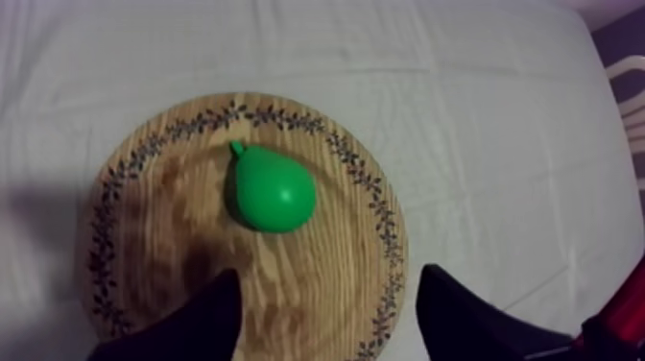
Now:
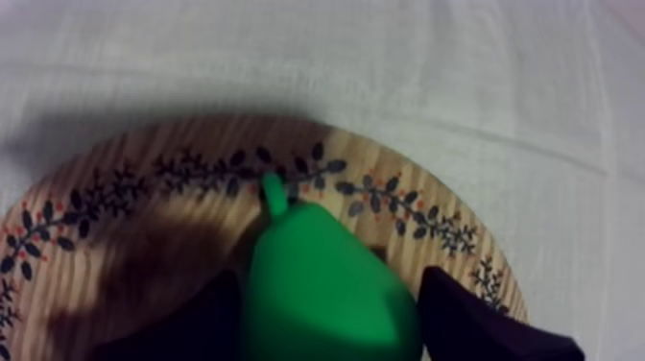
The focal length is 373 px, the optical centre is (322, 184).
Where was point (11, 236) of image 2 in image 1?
[105, 183]
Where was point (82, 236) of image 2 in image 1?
[140, 170]
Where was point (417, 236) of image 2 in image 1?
[289, 129]
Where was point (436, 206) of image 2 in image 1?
[295, 113]
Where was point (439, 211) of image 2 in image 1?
[297, 115]
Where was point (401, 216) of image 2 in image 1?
[279, 121]
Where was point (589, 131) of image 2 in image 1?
[405, 48]
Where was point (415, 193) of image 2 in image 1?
[282, 109]
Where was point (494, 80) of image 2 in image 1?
[322, 41]
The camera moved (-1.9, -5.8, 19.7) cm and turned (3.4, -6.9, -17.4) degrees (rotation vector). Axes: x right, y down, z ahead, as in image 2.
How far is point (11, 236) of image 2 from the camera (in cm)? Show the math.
In image 1: (105, 183)
Lens distortion: too large to triangulate
Depth ~ 11.5 cm
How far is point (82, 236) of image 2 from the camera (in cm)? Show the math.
In image 1: (140, 170)
Lens distortion: too large to triangulate
Depth ~ 12.8 cm
